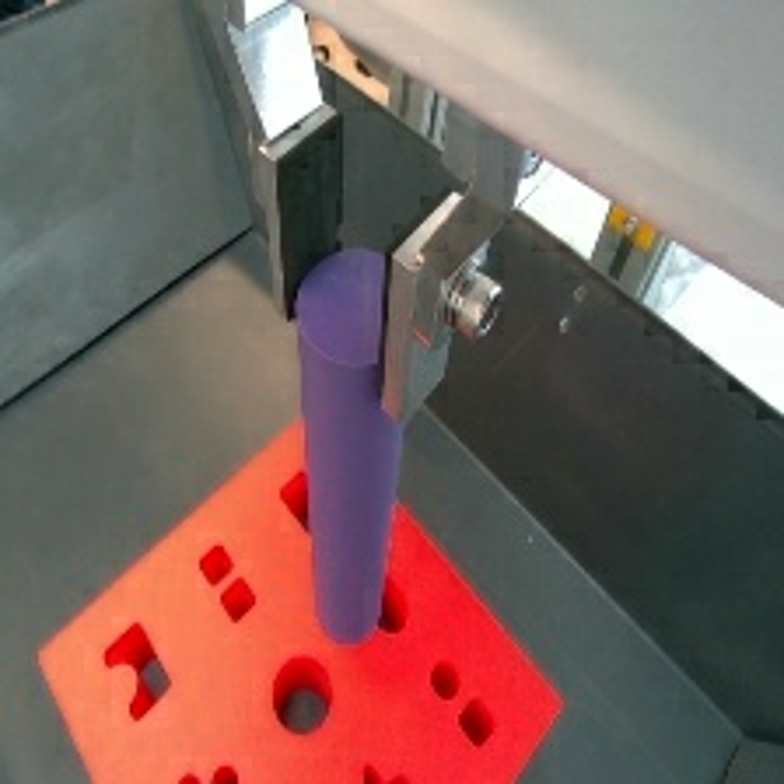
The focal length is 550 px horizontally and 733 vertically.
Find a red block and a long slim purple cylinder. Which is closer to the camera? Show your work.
Red block: at (229, 743), depth ≈ 31.4 cm
Long slim purple cylinder: at (351, 449), depth ≈ 16.5 cm
Depths: 16.5 < 31.4
Closer to the camera: long slim purple cylinder
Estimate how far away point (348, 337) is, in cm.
14.6
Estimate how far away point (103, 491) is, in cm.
44.3
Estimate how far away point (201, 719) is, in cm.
31.9
